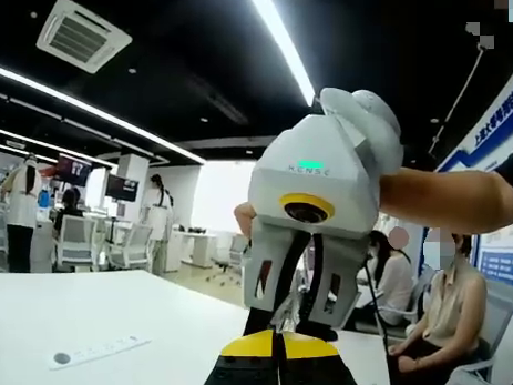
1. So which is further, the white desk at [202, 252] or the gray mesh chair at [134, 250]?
The white desk, by depth.
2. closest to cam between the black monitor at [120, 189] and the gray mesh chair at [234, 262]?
The black monitor is the nearer one.
